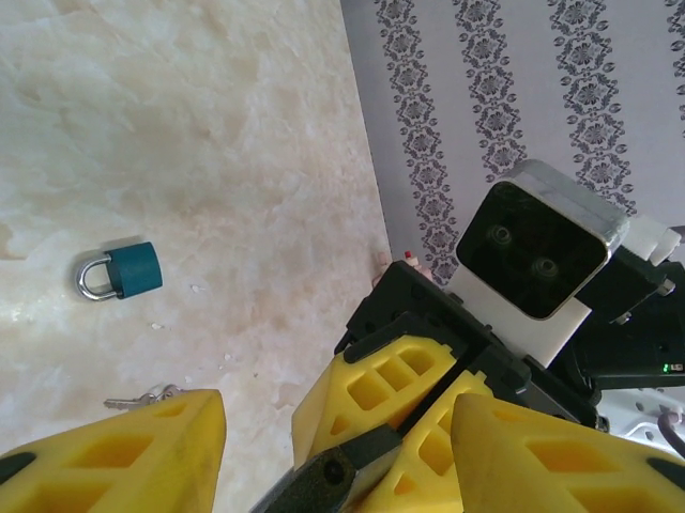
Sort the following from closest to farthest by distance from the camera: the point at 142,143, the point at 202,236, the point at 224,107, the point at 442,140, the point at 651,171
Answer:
the point at 142,143, the point at 202,236, the point at 224,107, the point at 651,171, the point at 442,140

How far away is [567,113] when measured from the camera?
0.642 meters

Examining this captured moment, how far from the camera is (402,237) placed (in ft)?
2.654

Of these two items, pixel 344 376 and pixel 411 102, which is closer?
pixel 344 376

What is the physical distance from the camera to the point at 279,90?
53.0 centimetres

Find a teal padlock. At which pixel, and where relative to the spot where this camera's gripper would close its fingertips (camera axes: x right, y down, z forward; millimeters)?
[121, 270], offset (-156, -26, 210)

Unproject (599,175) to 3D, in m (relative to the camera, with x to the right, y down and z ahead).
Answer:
(0.404, -0.129, 0.636)

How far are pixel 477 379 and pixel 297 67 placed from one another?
1.751 ft

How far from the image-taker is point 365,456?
102 millimetres

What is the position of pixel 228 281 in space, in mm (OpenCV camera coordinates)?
(-104, 21, 412)

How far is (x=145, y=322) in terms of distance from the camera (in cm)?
33.0

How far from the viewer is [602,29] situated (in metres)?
0.603

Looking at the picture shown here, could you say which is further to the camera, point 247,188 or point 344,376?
point 247,188

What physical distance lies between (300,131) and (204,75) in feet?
0.530

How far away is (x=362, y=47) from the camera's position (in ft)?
2.561

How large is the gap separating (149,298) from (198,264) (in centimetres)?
6.0

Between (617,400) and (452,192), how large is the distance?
0.513 m

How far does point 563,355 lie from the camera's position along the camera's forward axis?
214mm
